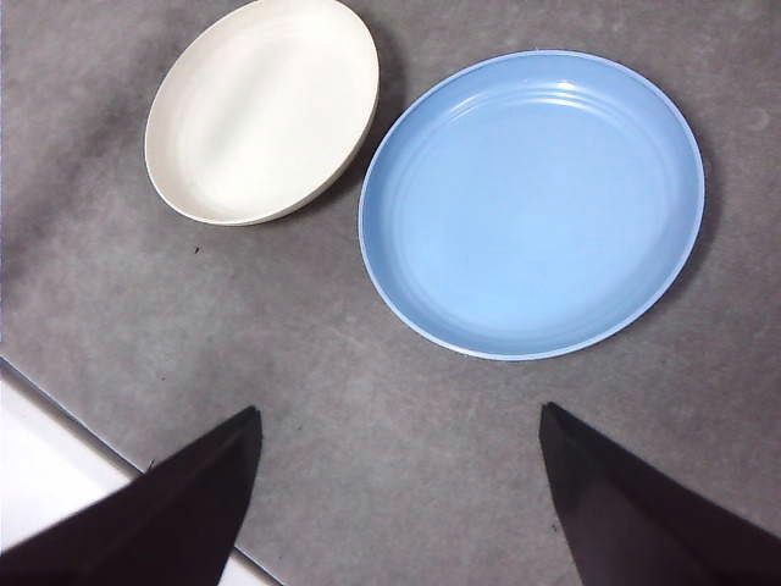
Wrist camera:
Measured against the claw, the blue plate at [532, 198] lies right.
To line up with the white plate at [261, 115], the gripper must shift left.
In the pointing direction, the distance still to close between the jaws and the blue plate at [532, 198] is 9.3 in.
The approach depth from the fingertips to the white plate at [261, 115] is about 14.0 in.
Looking through the wrist camera, the vertical separation between the gripper's forward line and the white plate at [261, 115] is 1.7 in up.
